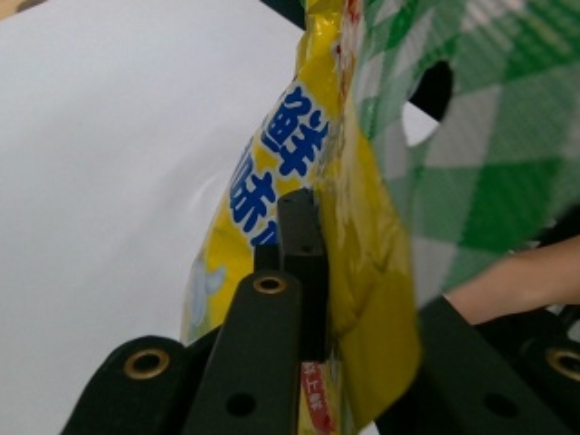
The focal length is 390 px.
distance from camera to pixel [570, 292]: 31.8 centimeters.
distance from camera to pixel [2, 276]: 26.0 centimeters.
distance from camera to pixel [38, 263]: 27.2 centimeters.
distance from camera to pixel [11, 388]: 23.2 centimeters.
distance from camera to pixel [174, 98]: 39.7 centimeters.
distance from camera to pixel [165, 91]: 39.7 centimeters.
